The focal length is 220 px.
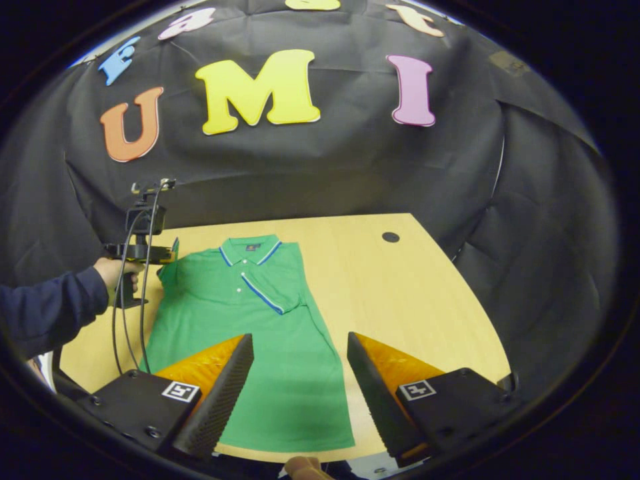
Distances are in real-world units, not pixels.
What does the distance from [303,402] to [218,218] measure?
676 mm

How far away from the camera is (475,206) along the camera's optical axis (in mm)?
739

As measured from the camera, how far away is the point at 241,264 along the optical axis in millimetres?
526

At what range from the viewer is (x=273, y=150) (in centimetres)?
56.7

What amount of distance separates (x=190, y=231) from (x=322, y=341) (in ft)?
2.024

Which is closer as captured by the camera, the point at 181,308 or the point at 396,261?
the point at 181,308

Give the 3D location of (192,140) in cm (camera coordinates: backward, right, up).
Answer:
(-50.4, -37.9, 35.4)

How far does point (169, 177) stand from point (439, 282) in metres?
0.876

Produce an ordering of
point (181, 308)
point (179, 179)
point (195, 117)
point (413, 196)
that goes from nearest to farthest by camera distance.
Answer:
1. point (181, 308)
2. point (195, 117)
3. point (179, 179)
4. point (413, 196)

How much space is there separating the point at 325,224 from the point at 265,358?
0.496 meters

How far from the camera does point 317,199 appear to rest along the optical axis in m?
0.692

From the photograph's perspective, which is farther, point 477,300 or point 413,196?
point 413,196

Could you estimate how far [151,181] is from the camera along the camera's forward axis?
54.7cm

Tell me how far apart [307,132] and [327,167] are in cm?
13.8

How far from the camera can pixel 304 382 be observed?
27.2cm

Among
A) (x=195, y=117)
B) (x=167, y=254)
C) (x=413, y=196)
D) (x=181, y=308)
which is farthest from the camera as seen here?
(x=413, y=196)

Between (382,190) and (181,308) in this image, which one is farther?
(382,190)

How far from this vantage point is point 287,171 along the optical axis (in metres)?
0.613

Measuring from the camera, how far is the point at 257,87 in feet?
1.434

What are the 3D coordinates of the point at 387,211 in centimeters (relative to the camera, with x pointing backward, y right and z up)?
(-74.5, 24.4, 11.9)

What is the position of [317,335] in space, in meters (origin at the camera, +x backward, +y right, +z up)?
(-0.356, -0.002, -0.196)

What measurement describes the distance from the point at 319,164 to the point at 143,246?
1.718ft

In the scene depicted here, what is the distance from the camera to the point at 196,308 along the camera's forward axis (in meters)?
0.388
